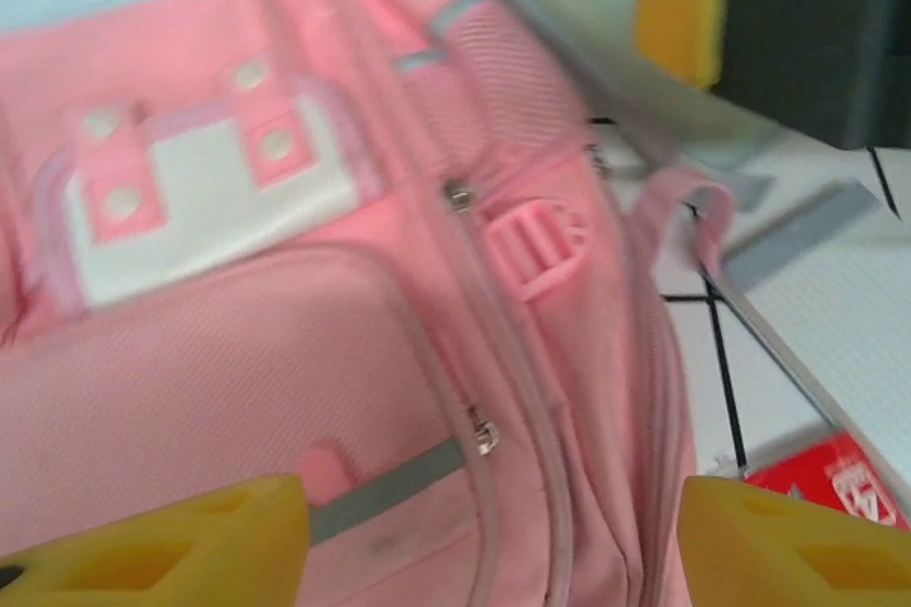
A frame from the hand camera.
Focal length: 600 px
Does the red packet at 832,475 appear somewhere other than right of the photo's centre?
no
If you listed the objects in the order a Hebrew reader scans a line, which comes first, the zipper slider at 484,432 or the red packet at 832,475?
the red packet
